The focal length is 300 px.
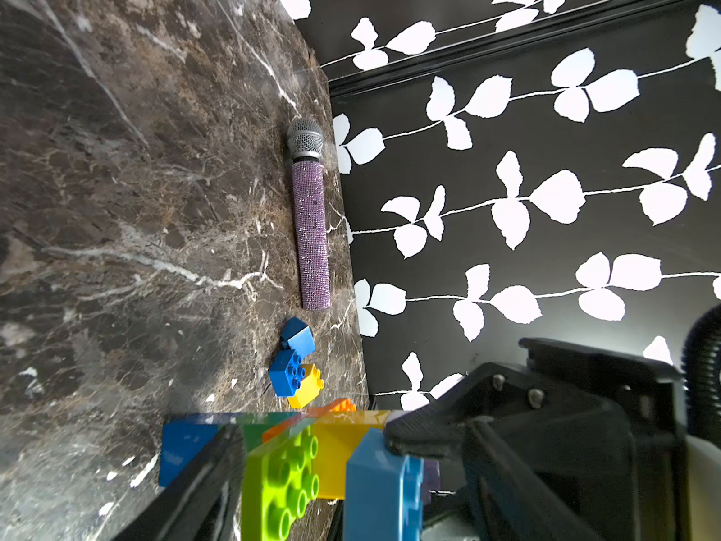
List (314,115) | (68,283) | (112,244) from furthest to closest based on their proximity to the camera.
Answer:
(314,115)
(112,244)
(68,283)

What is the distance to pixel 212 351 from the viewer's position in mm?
228

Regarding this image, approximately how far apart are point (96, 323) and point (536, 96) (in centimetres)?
82.7

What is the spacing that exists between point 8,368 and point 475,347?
764mm

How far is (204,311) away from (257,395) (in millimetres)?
100

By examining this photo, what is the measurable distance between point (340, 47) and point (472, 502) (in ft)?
2.334

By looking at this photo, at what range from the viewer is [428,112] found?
71.6 centimetres

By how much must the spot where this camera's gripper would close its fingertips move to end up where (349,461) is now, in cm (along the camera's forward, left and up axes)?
(1.1, 0.0, -1.4)

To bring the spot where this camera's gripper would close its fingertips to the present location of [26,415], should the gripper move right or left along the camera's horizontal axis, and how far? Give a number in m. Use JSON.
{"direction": "left", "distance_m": 0.133}

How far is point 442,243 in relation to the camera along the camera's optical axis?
0.736 meters

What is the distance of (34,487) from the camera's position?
0.120 m

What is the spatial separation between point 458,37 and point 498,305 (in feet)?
1.831

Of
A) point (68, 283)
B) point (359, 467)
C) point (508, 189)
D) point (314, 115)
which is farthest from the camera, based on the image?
point (508, 189)

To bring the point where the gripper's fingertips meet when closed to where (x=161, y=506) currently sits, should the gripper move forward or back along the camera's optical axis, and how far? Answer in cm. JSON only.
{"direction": "back", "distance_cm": 3.3}

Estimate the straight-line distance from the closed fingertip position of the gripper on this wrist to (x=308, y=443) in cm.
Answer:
5.9

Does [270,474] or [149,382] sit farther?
[149,382]

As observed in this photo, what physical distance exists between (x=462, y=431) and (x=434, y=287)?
0.649 m

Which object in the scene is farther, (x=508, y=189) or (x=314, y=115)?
(x=508, y=189)

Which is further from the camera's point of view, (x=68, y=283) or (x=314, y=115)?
(x=314, y=115)

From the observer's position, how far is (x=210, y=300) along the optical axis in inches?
9.15

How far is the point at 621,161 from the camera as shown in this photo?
0.650 metres

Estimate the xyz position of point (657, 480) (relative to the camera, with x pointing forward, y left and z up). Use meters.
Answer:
(0.110, -0.102, -0.067)

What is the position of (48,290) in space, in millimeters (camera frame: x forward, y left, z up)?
(131, 141, -8)

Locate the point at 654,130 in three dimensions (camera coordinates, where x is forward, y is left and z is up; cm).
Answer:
(63.5, -59.7, 26.8)

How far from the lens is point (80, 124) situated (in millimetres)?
150

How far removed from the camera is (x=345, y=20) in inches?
21.33

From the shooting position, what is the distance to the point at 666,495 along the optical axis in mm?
110
